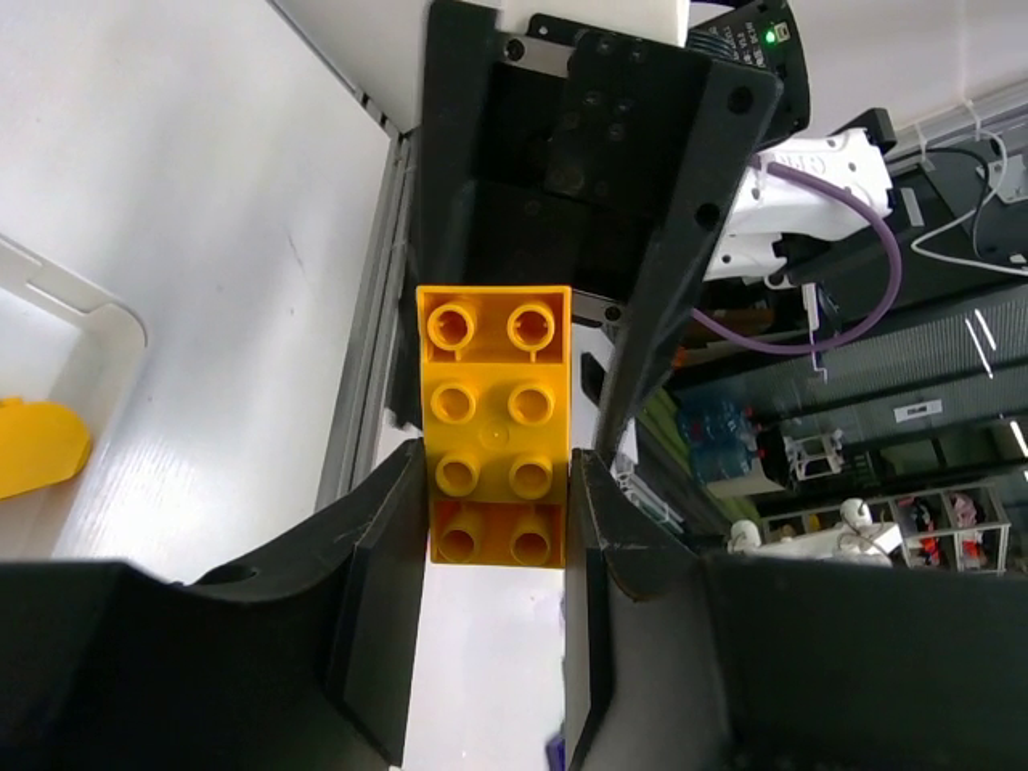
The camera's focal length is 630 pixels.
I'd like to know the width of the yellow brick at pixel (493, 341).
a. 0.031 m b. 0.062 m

a

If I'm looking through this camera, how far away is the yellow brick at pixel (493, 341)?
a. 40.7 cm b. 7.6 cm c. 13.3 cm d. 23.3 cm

c

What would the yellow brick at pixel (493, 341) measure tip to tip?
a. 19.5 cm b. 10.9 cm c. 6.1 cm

c

